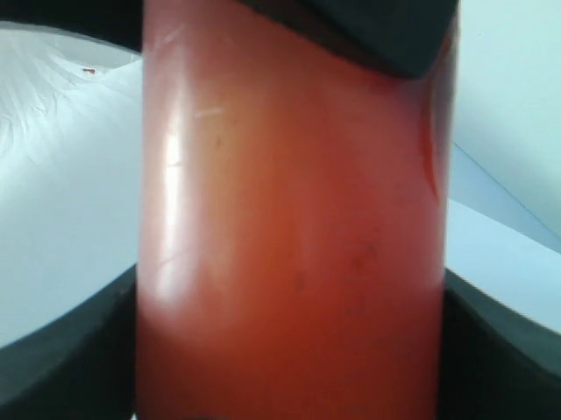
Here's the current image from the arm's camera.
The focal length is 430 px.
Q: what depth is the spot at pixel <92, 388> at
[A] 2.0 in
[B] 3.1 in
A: [B]
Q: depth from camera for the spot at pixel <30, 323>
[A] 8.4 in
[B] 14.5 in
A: [B]
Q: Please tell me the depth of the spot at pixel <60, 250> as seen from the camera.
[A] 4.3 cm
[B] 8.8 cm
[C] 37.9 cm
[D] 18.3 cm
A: [C]
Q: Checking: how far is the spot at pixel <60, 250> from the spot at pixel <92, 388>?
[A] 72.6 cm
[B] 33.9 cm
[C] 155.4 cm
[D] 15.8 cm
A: [B]
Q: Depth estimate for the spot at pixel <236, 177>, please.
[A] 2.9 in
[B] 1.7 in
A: [A]
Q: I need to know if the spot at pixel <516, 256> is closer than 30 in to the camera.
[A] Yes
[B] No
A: [A]
